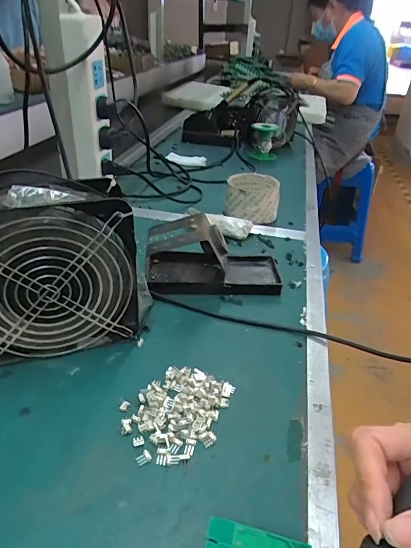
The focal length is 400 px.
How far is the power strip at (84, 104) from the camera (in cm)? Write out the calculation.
Edge pixels: (80, 11), (98, 176)
True span ~ 23.1 cm
Span in the image = sqrt((98 - 80)**2 + (176 - 11)**2) = 166 px
Depth = focal length * true span / span in the image = 400 * 23.1 / 166 = 55.7 cm
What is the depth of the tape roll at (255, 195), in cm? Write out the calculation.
Edge pixels: (225, 198), (280, 198)
True span ~ 8.7 cm
Span in the image = 280 - 225 = 55 px
Depth = focal length * true span / span in the image = 400 * 8.7 / 55 = 63.3 cm
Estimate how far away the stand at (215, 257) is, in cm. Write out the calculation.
Edge pixels: (145, 263), (276, 263)
True span ~ 15.3 cm
Span in the image = 276 - 145 = 131 px
Depth = focal length * true span / span in the image = 400 * 15.3 / 131 = 46.7 cm
